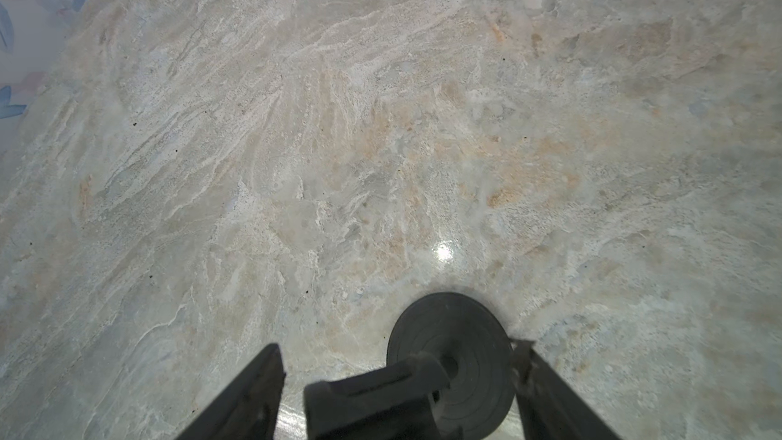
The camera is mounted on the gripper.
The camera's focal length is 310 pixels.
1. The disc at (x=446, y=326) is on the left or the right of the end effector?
Right
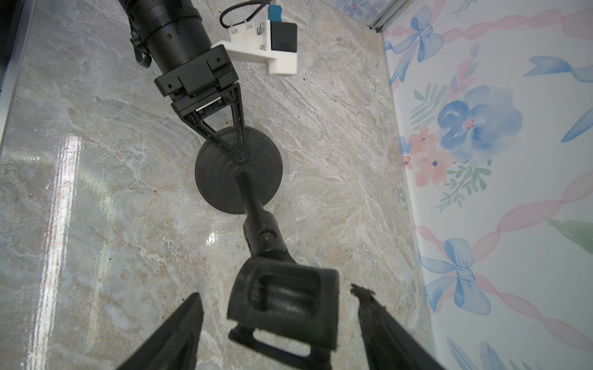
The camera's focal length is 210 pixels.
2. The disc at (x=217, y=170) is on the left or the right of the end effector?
Left
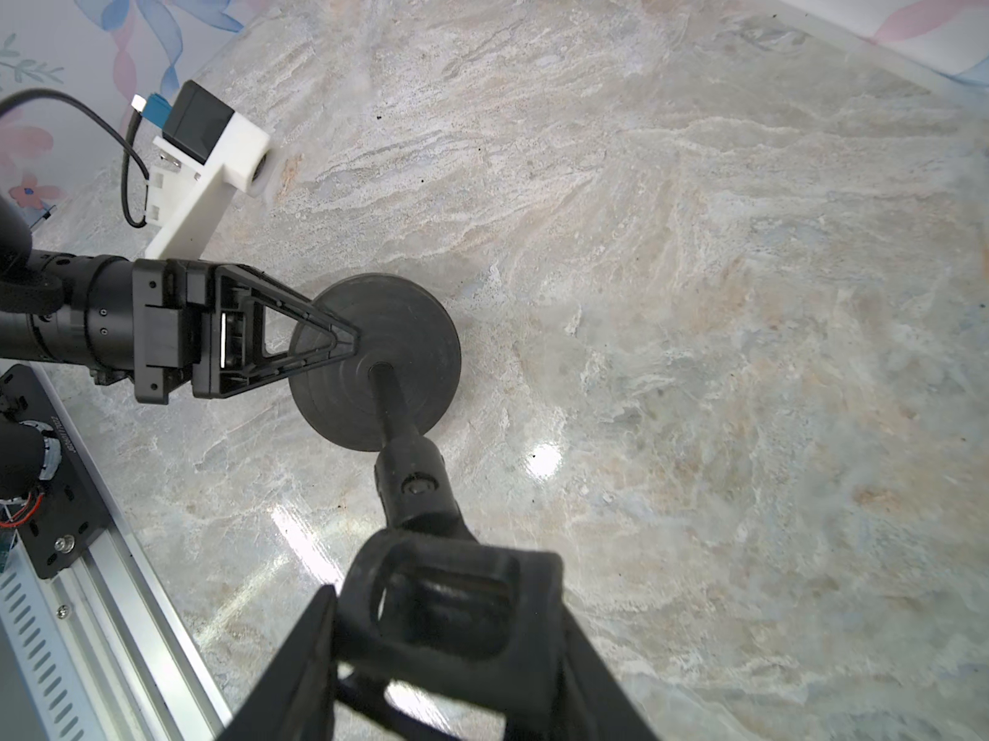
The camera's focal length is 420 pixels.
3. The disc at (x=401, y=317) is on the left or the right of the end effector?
Left
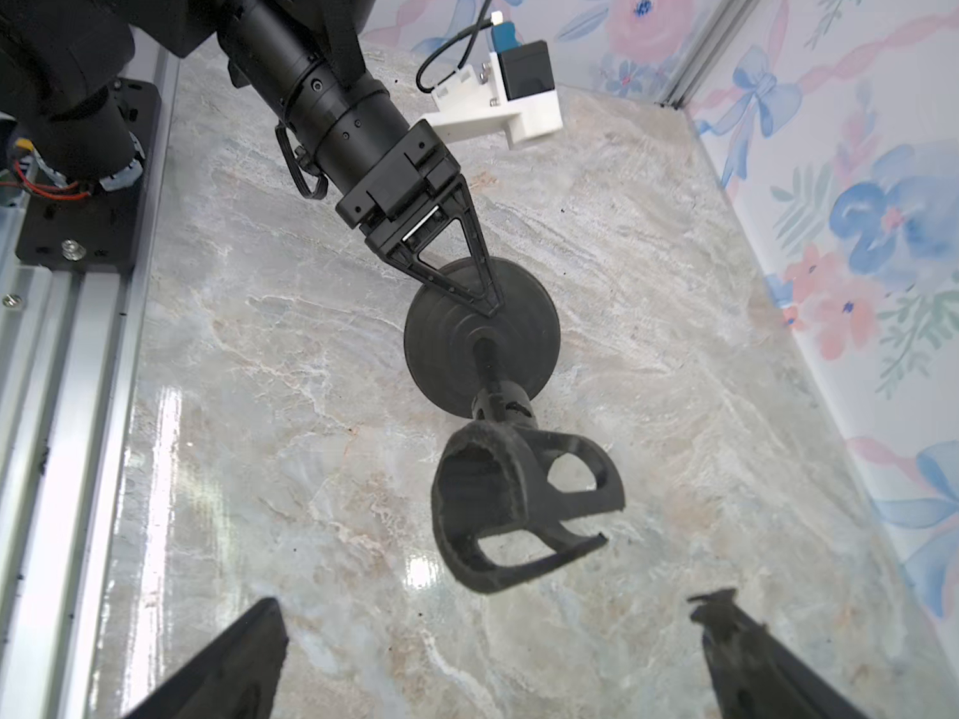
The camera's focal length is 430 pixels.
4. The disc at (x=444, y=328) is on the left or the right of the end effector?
Left
